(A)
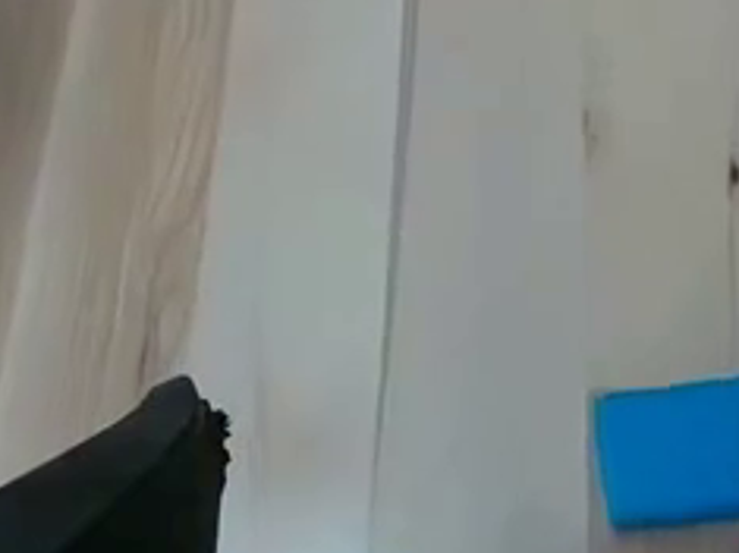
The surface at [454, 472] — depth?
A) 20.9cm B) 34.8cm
A) 20.9cm
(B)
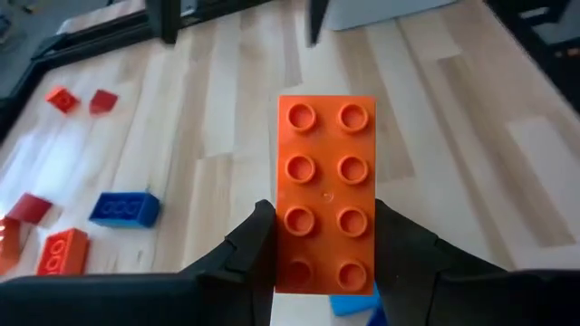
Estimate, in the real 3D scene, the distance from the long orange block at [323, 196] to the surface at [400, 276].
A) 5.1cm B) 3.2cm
B) 3.2cm
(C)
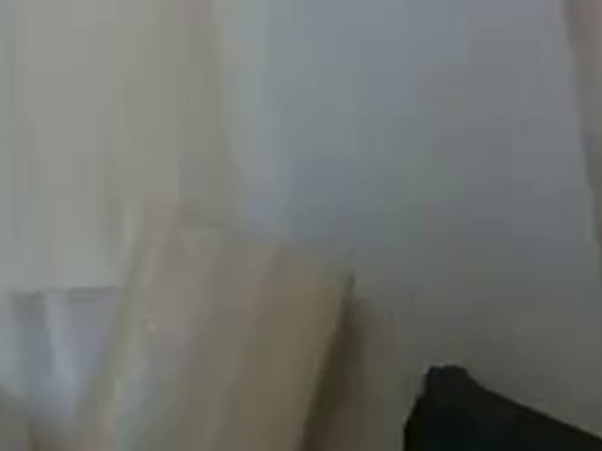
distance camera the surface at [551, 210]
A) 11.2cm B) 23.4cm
A) 11.2cm
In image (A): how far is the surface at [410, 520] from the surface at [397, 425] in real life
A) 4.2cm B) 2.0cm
B) 2.0cm
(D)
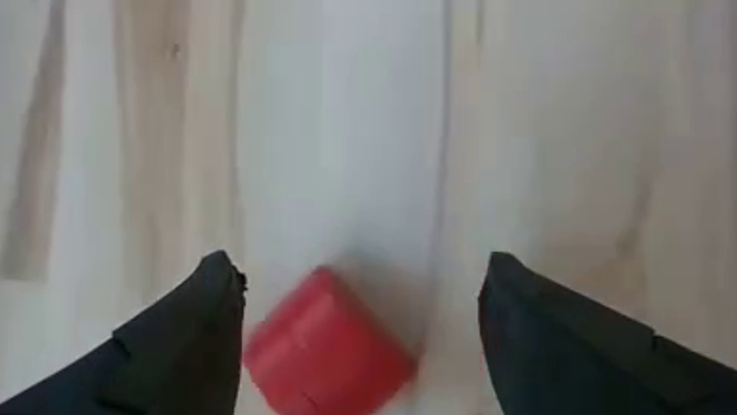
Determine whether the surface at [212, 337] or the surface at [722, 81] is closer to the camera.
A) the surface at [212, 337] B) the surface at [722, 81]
A) the surface at [212, 337]
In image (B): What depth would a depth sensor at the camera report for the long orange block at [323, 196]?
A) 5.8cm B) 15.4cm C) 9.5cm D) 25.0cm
C) 9.5cm
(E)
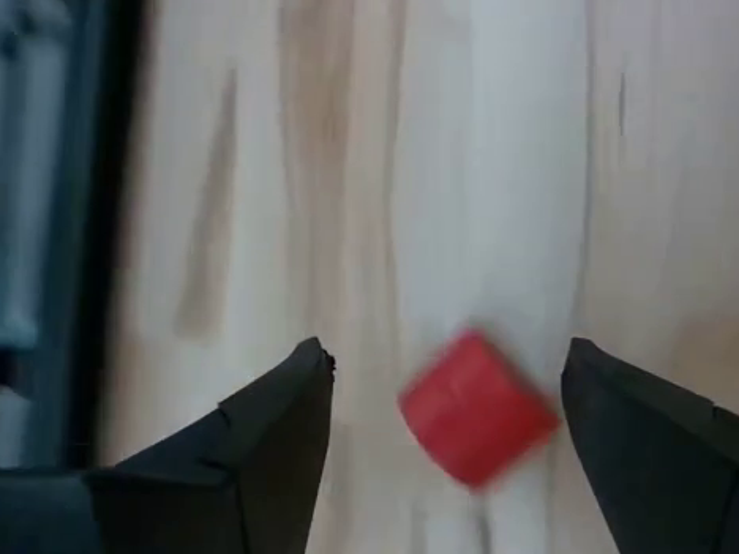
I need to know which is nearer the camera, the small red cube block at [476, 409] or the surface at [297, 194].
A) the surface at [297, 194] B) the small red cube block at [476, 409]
B) the small red cube block at [476, 409]
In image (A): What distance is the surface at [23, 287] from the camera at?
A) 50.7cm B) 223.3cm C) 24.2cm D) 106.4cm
C) 24.2cm
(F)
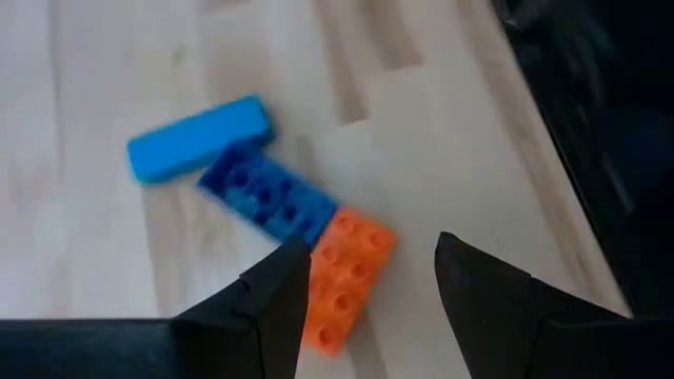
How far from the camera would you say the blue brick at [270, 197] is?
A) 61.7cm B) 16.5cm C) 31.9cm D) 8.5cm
B) 16.5cm
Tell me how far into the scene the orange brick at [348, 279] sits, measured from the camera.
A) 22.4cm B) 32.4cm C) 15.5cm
C) 15.5cm
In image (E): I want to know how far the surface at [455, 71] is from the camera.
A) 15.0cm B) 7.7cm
A) 15.0cm
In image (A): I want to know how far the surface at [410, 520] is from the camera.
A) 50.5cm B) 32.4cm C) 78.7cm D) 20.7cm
D) 20.7cm
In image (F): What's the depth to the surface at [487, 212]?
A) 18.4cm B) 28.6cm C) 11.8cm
A) 18.4cm
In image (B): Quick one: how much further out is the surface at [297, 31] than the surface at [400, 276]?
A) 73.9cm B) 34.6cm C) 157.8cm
B) 34.6cm
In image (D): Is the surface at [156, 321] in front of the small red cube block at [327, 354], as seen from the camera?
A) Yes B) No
A) Yes
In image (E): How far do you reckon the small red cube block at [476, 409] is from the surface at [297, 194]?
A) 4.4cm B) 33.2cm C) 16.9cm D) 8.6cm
D) 8.6cm
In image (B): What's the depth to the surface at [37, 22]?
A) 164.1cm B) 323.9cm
B) 323.9cm
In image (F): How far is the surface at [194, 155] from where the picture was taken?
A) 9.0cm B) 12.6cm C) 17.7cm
C) 17.7cm
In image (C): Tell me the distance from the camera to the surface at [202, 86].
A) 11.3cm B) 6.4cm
A) 11.3cm
